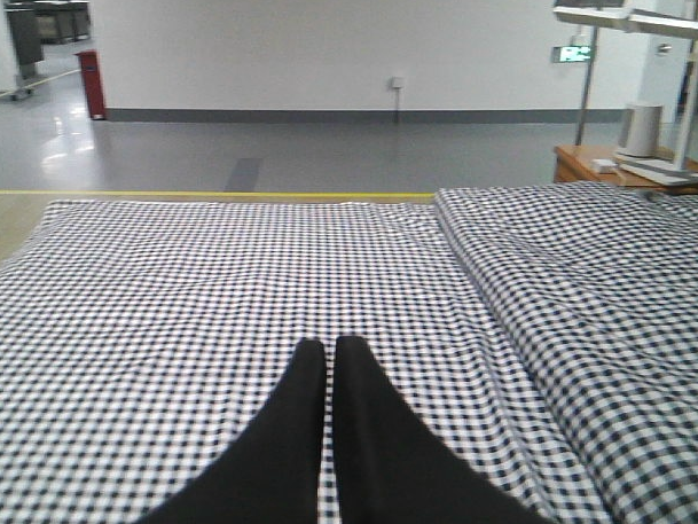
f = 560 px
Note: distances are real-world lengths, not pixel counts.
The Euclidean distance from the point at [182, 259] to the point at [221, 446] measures 58.4 cm.
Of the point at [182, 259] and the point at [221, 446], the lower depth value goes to the point at [221, 446].
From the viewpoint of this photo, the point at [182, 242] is 128.9 cm away.
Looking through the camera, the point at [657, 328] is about 84.5 cm away.
